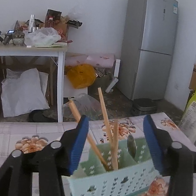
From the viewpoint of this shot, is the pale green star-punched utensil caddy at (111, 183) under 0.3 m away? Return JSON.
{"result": true}
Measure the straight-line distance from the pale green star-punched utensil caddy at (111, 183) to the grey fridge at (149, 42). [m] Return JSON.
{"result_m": 1.73}
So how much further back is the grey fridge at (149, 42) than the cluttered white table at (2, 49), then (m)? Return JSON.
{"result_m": 0.87}
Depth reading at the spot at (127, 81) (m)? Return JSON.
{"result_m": 1.93}
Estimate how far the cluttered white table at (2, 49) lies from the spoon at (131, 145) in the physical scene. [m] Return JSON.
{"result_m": 0.92}
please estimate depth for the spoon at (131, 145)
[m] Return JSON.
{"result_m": 0.23}
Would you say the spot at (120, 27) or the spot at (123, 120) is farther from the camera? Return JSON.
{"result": "spot at (120, 27)"}
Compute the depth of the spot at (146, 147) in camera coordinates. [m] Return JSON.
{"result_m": 0.26}
